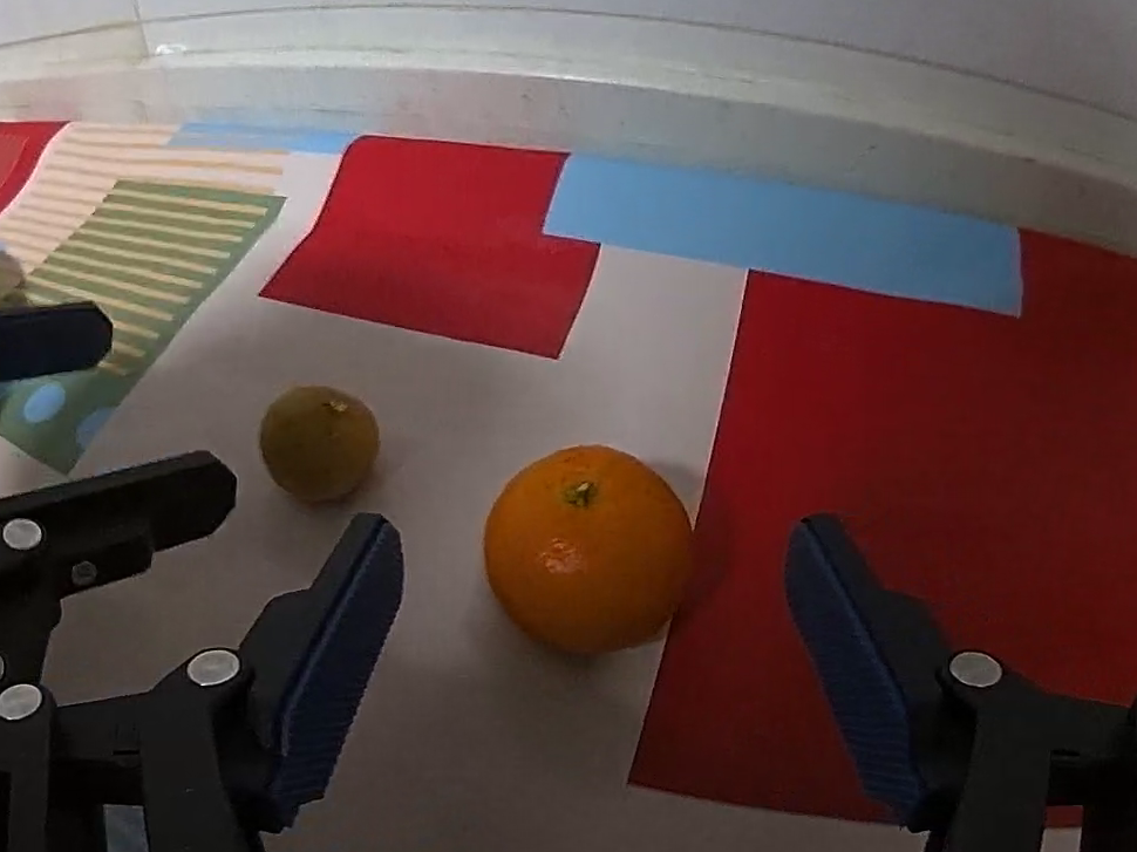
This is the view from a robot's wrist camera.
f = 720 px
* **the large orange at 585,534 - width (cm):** 4.0
